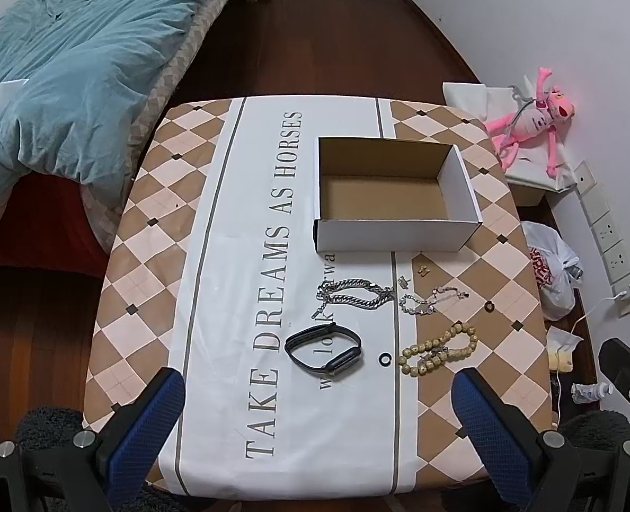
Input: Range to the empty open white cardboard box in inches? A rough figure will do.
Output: 14 in
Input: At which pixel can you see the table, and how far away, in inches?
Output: [218, 393], 12 in
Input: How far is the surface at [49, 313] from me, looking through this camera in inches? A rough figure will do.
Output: 30 in
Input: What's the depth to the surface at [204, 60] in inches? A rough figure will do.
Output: 54 in
